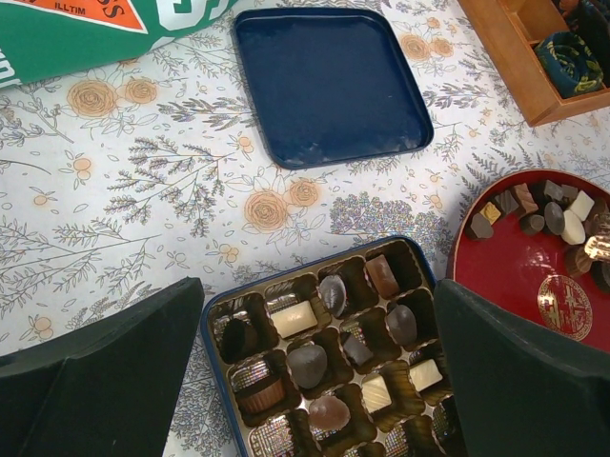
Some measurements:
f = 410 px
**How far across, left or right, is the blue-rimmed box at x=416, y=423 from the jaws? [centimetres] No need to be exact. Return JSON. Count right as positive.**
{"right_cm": 8}

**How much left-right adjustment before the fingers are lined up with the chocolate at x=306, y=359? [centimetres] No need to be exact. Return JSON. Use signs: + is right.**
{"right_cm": -1}

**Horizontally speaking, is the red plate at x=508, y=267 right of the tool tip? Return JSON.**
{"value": true}

